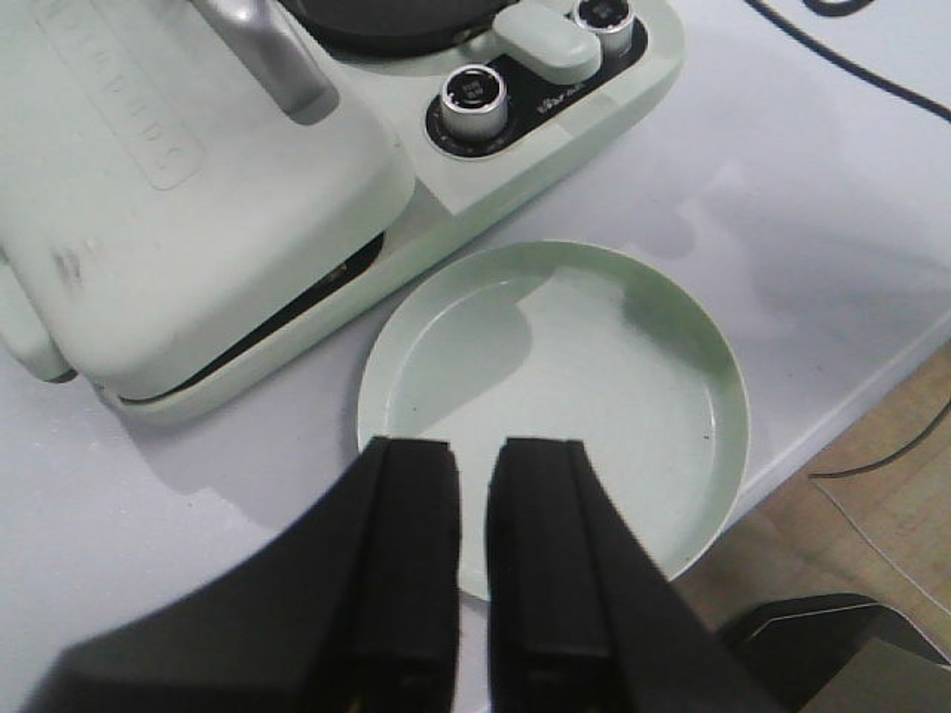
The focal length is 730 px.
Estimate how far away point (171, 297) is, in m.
0.288
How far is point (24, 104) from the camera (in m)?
0.331
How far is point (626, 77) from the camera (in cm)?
38.1
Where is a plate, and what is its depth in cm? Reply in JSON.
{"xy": [546, 340], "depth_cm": 37.8}
